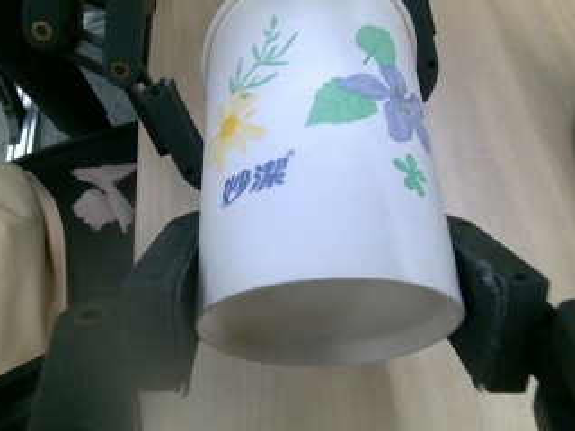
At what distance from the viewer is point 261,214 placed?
60mm

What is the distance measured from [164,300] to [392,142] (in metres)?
0.045

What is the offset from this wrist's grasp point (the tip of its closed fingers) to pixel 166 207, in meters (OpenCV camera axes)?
(-0.067, -0.010, 0.079)

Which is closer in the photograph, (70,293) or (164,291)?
(164,291)

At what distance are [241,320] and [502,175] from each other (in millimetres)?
144

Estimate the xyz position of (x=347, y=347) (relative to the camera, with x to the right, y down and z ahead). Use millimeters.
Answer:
(13, 28, 82)

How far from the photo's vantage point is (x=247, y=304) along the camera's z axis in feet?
0.206

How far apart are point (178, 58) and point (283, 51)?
0.579 ft

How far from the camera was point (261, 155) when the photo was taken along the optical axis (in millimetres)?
63

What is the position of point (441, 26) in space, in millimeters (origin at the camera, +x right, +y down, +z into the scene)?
(78, -96, 197)

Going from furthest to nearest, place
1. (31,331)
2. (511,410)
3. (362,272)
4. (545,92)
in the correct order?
1. (31,331)
2. (545,92)
3. (511,410)
4. (362,272)

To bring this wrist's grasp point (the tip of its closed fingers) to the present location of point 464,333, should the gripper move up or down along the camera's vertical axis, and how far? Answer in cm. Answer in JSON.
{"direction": "down", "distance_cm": 1.7}

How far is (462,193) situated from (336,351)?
113mm

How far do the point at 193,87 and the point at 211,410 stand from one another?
0.530 ft

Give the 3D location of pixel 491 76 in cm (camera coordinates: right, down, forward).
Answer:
(9.5, -6.5, 18.3)

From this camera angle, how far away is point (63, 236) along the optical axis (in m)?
0.295

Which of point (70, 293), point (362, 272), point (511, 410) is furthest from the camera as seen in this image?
point (70, 293)

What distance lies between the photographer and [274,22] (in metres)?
0.072

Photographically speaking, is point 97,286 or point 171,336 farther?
point 97,286

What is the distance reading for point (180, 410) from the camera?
6.30 inches

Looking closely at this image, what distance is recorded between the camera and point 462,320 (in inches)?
2.93

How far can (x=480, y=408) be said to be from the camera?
14.0 centimetres

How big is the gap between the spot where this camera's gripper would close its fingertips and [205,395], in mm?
92

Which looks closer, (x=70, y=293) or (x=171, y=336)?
(x=171, y=336)

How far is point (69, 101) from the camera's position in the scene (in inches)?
16.73

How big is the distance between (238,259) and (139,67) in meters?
0.081

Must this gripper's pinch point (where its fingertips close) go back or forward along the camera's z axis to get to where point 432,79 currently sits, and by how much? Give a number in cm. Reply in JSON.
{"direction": "forward", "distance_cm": 1.9}
